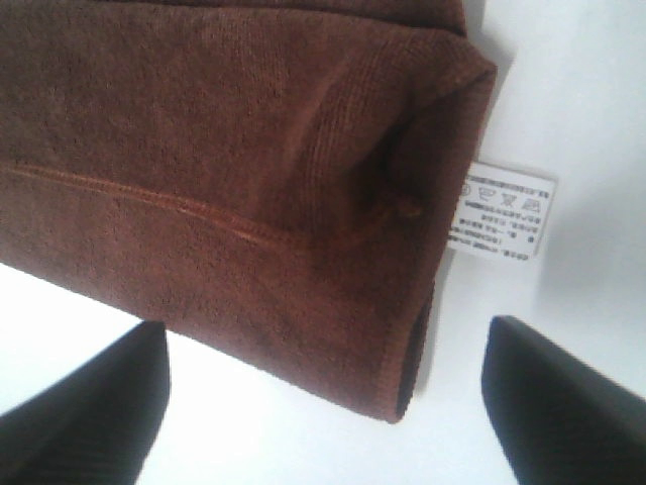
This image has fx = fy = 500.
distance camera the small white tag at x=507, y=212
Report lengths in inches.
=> Approximately 6 inches
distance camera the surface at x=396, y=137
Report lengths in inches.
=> Approximately 6 inches
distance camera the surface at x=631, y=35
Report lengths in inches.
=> Approximately 5 inches
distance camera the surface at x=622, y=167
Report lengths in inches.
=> Approximately 5 inches
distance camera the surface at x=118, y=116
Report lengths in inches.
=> Approximately 7 inches
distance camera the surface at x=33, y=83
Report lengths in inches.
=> Approximately 8 inches
